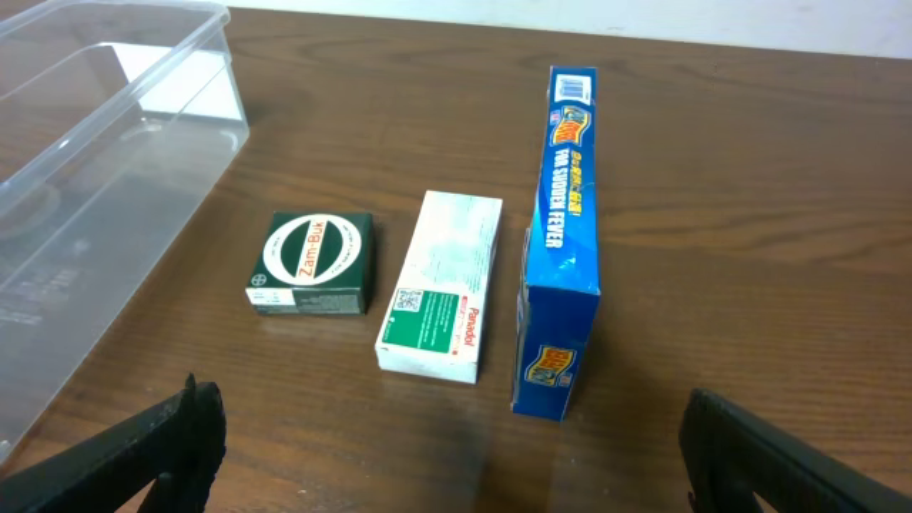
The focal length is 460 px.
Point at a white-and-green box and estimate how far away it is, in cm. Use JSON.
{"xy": [443, 285], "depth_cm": 25.0}
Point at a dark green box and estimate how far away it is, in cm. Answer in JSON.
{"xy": [309, 262], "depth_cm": 26.1}
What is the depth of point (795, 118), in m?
0.424
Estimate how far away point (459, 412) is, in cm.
23.0
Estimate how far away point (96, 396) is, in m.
0.232
